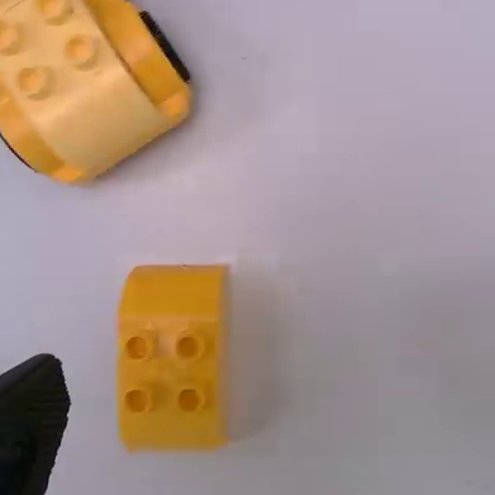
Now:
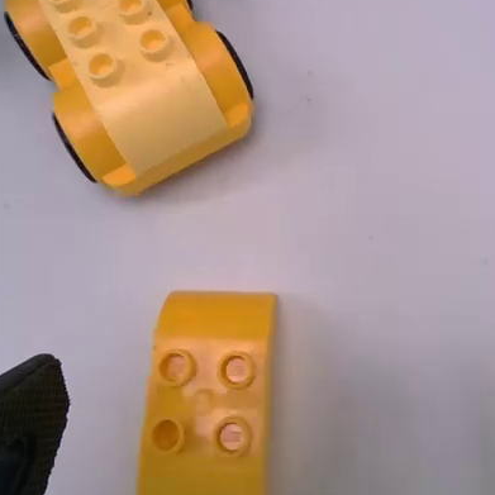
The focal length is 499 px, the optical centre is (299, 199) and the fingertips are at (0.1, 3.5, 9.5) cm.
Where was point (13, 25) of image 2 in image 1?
out of view
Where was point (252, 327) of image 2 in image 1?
[203, 308]
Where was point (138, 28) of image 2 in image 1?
[61, 30]
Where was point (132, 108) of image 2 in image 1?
[67, 117]
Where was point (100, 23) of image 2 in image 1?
[20, 24]
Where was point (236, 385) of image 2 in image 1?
[191, 358]
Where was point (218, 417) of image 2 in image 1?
[178, 383]
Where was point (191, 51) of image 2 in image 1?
[118, 49]
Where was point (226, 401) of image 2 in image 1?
[184, 370]
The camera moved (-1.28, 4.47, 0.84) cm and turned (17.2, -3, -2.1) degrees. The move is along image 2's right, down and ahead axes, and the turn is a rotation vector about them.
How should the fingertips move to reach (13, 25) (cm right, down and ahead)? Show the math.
Match in image 1: out of view, so can't triangulate
Depth ≈ 16.4 cm
Right of the camera = (x - centre x) * depth / focal length = (13 - 299) * 16.4 / 499 = -9.4 cm
Down from the camera = (y - centre y) * depth / focal length = (25 - 199) * 16.4 / 499 = -5.7 cm
From the fingertips = (right, down, depth) - fingertips = (-9.4, -5.7, 16.4) - (0.1, 3.5, 9.5) = (-9.5, -9.2, 6.9) cm
Between the fingers? no
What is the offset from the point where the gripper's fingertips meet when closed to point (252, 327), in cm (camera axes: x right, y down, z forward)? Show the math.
Match in image 1: (203, 308)
Lens distortion: small
Corrected for the turn = (203, 308) rotated by (-17.2, 3, 2.1) degrees = (213, 476)
Parallax in y = 476 - 327 = 149 px
Pixels from centre = 476 - 199 = 277 px
Depth = (focal length * move down - pixels from centre * move ahead) / parallax = (499 * 4.47 - 277 * 0.84) / 149 = (2230.53 - 232.68) / 149 = 1997.85 / 149 = 13.4 cm
Right of the camera = (x - centre x) * depth / focal length = (252 - 299) * 13.4 / 499 = -1.3 cm
Down from the camera = (y - centre y) * depth / focal length = (327 - 199) * 13.4 / 499 = 3.4 cm
From the fingertips = (right, down, depth) - fingertips = (-1.3, 3.4, 13.4) - (0.1, 3.5, 9.5) = (-1.4, -0.1, 3.9) cm
Between the fingers? no
